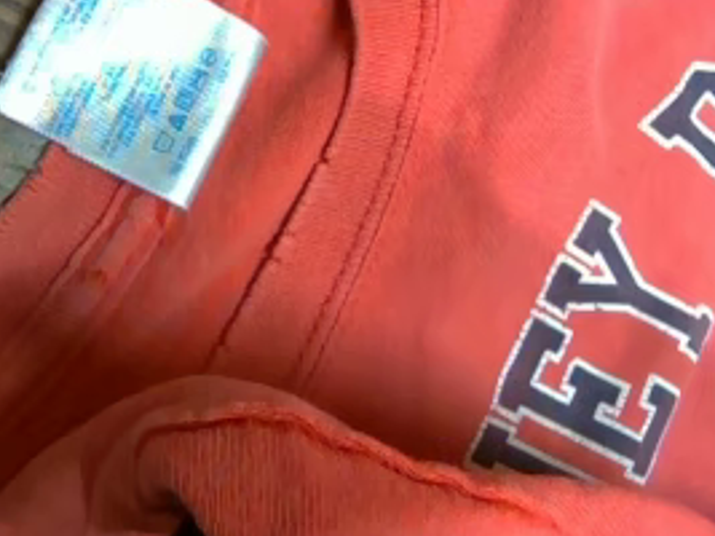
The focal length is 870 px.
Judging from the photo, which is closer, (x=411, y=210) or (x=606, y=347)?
(x=411, y=210)

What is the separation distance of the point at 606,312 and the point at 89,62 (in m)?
0.12

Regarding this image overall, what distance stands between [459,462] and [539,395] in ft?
0.07

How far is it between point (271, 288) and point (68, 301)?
0.04m

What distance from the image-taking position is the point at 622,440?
0.20 meters

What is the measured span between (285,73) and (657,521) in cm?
12.0

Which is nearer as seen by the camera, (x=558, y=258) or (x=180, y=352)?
(x=180, y=352)

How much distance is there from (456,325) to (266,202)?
0.155 ft

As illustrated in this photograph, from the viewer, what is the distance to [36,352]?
0.464 ft

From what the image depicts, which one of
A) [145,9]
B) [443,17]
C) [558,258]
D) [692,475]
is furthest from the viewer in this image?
[692,475]

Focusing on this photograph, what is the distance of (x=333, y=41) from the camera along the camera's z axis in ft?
0.51

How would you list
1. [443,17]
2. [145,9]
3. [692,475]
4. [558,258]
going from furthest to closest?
[692,475]
[558,258]
[443,17]
[145,9]

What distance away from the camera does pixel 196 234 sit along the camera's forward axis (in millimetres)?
151

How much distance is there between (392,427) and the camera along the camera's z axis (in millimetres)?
175

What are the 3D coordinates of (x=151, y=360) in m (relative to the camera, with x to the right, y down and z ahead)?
(-0.036, 0.016, 0.151)

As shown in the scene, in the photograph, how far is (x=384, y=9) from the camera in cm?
15.7

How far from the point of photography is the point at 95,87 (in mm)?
137

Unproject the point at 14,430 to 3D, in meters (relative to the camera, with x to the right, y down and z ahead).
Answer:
(-0.058, 0.027, 0.142)

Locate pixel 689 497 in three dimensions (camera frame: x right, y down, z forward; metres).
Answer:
(0.075, 0.052, 0.210)

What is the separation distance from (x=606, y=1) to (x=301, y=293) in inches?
3.32

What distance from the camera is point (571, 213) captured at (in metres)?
0.18

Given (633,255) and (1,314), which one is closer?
(1,314)

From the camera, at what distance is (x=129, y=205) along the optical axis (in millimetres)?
145
